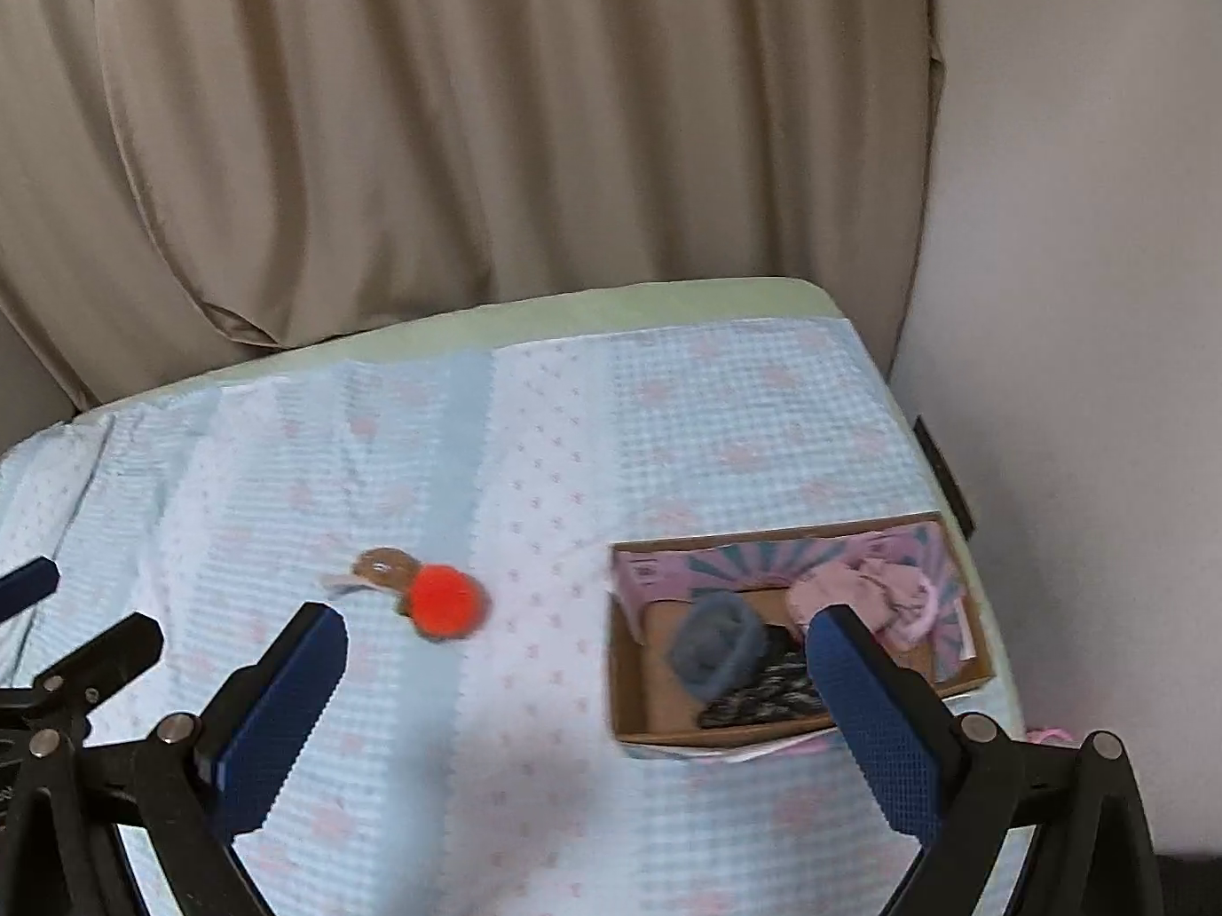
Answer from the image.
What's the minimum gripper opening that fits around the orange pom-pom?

Roughly 7.6 cm.

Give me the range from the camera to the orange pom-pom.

51.2 cm or so.

